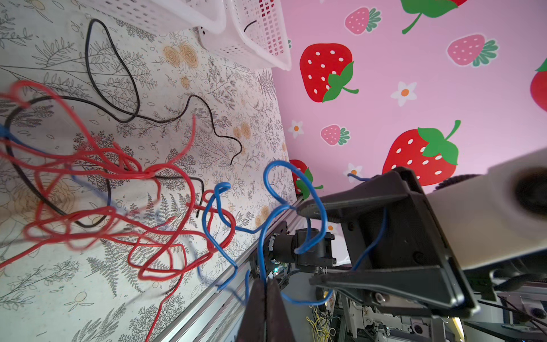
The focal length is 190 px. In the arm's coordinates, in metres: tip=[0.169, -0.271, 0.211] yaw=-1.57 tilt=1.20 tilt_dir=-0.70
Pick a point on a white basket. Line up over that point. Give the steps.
White basket: pixel (257, 48)
Spot straight below the gripper: (90, 271)
Error right in the image ≈ 0.121 m
Error up in the image ≈ 0.339 m
Image right, in the arm's axes = (cos(yaw), sin(yaw)) = (cos(-1.57), sin(-1.57)) = (0.001, -1.000)
Image up, in the arm's axes = (-sin(yaw), cos(yaw)) = (1.000, 0.001)
Move = error right × image right + error up × image up = 0.121 × (0.001, -1.000) + 0.339 × (1.000, 0.001) = (0.339, -0.121) m
New position = tip + move = (0.169, -0.271) + (0.339, -0.121) = (0.508, -0.392) m
Length of the move = √(0.339² + (-0.121)²) = 0.360 m
Lined up to begin with (within 0.02 m)? 0.360 ≥ 0.02, so no
